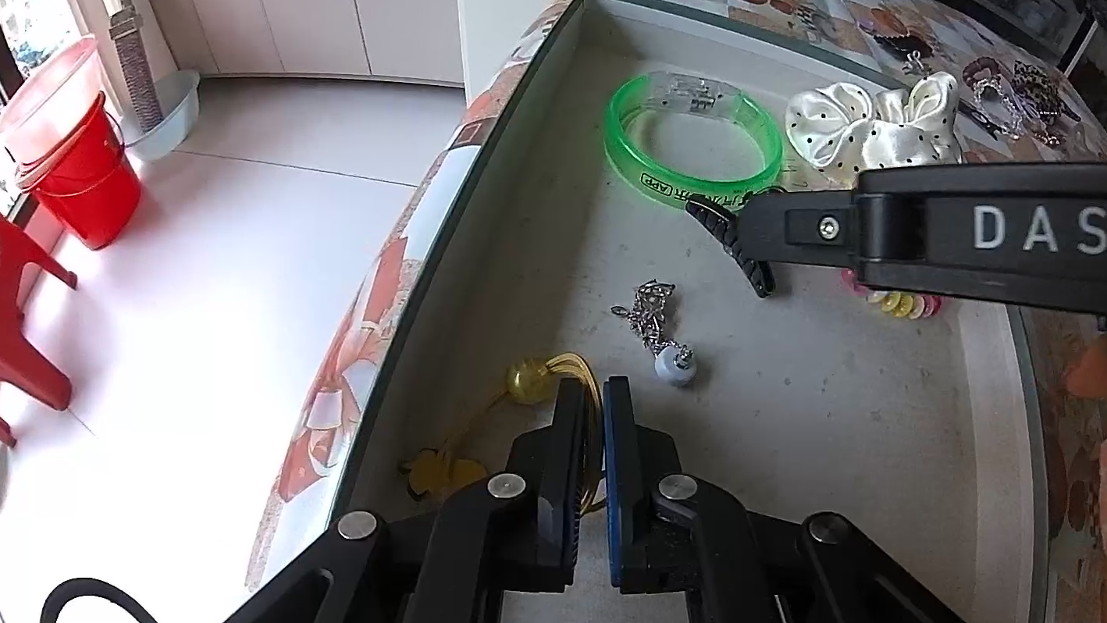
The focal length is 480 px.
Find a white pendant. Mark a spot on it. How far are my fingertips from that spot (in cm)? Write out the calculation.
Where the fingertips would meet: at (596, 393), depth ≈ 13.1 cm
White pendant: at (658, 327), depth ≈ 14.8 cm
Ahead = object depth - fingertip depth = 14.8 - 13.1 = 1.7 cm
Right of the fingertips ≈ 1.9 cm
Down from the fingertips ≈ -1.6 cm
Distance = sqrt(ahead^2 + right^2 + down^2) = sqrt(1.7^2 + 1.9^2 + (-1.6)^2) = 3.0 cm
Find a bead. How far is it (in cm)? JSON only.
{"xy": [532, 382], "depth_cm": 13.3}
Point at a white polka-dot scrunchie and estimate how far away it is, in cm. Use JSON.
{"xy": [873, 123], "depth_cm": 18.5}
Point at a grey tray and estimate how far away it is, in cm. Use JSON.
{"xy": [560, 217], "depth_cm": 17.3}
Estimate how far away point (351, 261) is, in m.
0.820
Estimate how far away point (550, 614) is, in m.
0.103
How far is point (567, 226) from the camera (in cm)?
17.1
